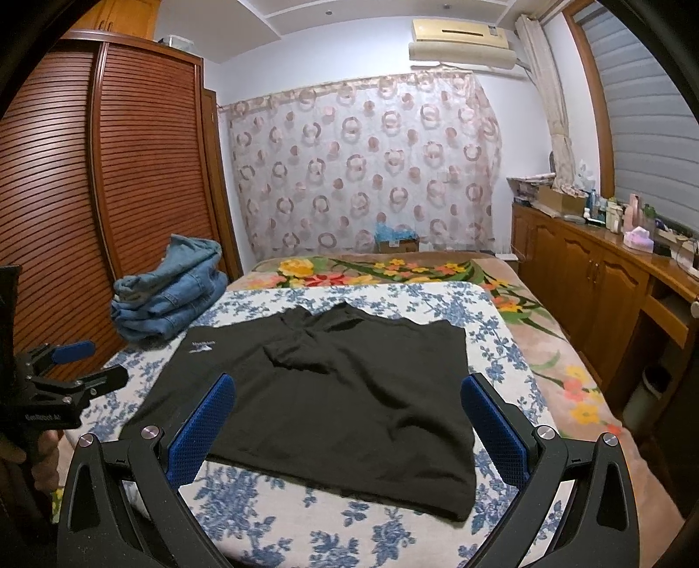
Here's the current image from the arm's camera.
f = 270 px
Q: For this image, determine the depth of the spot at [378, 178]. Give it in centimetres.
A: about 199 cm
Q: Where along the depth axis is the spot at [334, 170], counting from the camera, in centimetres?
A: about 202 cm
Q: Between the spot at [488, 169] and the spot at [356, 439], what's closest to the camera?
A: the spot at [356, 439]
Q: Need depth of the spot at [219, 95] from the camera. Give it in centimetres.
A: about 187 cm
